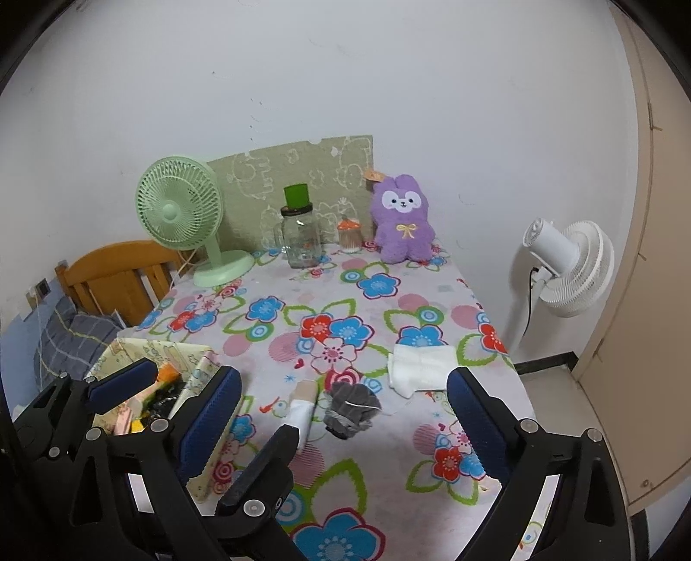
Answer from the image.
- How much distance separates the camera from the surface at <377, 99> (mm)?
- 509 millimeters
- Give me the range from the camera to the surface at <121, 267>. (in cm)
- 73.0 centimeters
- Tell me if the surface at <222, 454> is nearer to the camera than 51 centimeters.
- Yes
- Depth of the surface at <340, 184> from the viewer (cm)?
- 63.8 centimeters
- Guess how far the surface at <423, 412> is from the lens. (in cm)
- 27.7 centimeters
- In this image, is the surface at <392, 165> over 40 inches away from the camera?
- No
